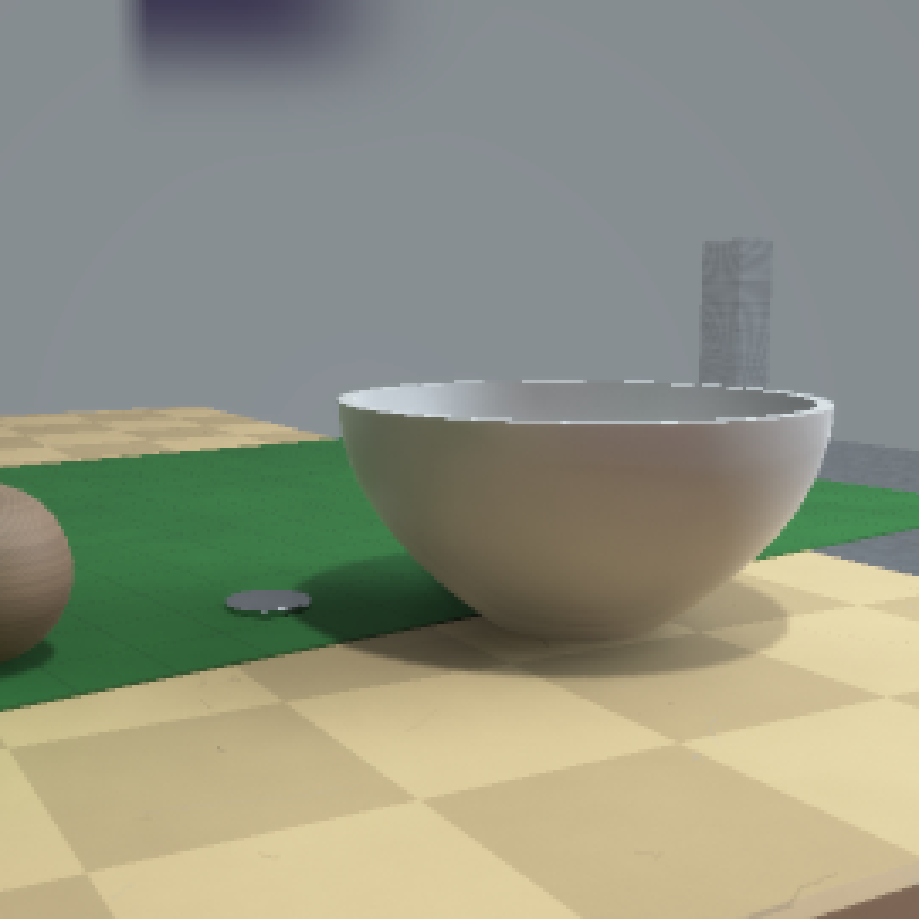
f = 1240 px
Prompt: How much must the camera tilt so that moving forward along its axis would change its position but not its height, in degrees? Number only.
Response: 8

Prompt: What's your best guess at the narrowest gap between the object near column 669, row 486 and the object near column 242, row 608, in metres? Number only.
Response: 0.029

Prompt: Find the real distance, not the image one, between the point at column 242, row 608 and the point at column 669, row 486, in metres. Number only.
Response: 0.115

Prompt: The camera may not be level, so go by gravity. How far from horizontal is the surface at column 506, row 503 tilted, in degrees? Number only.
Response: 67

